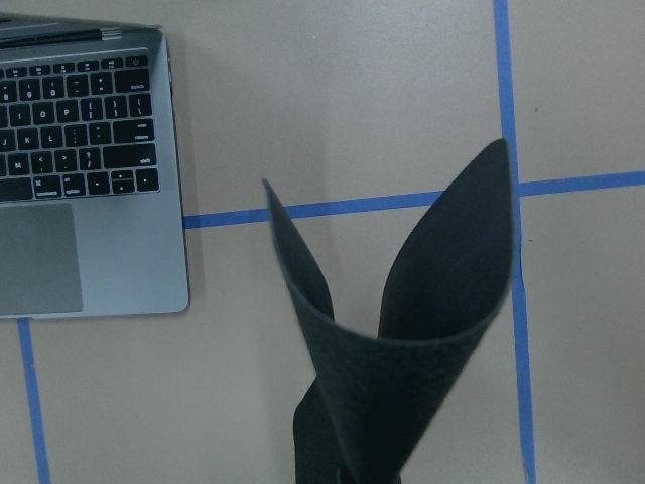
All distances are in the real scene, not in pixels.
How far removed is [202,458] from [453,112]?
0.332m

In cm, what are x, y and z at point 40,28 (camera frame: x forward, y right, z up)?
(34.7, -21.2, 15.9)

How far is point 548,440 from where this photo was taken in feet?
1.160

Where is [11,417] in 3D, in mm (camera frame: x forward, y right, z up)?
(382, -257, -147)

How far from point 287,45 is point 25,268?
26.6 cm

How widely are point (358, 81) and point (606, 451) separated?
13.22 inches

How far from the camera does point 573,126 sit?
334 millimetres

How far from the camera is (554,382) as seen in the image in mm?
350

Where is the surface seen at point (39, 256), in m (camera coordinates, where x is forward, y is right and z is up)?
(0.362, -0.221, -0.013)

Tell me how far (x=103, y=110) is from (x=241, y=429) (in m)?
0.269

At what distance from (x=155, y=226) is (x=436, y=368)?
290 millimetres

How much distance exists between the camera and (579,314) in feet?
1.130

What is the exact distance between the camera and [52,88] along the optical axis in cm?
35.1

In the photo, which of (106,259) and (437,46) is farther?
(106,259)

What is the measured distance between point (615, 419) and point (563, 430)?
0.038 m

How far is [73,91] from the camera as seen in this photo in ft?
1.148

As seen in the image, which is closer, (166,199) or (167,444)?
(166,199)

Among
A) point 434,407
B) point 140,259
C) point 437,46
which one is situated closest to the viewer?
point 434,407

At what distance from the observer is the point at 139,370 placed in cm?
37.1

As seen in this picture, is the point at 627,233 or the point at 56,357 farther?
the point at 56,357

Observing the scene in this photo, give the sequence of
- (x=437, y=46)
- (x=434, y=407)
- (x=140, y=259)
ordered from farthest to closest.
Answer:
(x=140, y=259) > (x=437, y=46) > (x=434, y=407)

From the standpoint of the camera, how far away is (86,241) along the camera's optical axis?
359 millimetres

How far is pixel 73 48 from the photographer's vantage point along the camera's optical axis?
0.348 meters
